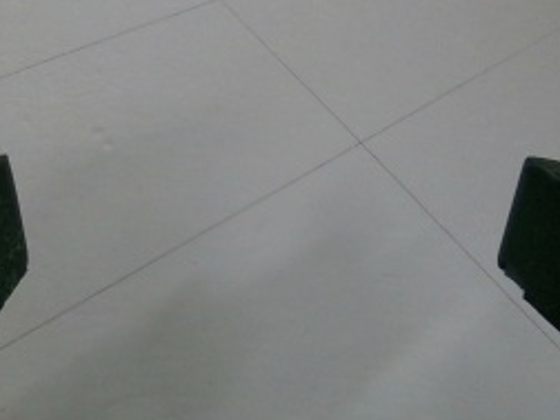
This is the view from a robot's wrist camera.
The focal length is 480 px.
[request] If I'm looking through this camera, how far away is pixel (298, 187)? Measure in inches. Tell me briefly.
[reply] The estimated depth of pixel (298, 187) from the camera is 6.7 inches.
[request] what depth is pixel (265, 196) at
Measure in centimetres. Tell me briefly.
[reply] The camera sees pixel (265, 196) at a depth of 16.5 centimetres.
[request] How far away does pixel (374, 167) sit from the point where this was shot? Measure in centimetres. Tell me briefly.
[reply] The camera sees pixel (374, 167) at a depth of 18.0 centimetres.
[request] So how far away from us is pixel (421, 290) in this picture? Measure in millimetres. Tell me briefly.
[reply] Along the camera's viewing axis, pixel (421, 290) is 158 millimetres out.
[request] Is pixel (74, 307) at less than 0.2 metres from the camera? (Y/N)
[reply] Y
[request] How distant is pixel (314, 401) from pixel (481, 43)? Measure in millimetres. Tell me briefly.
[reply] Measured point to point, pixel (481, 43) and pixel (314, 401) are 177 millimetres apart.
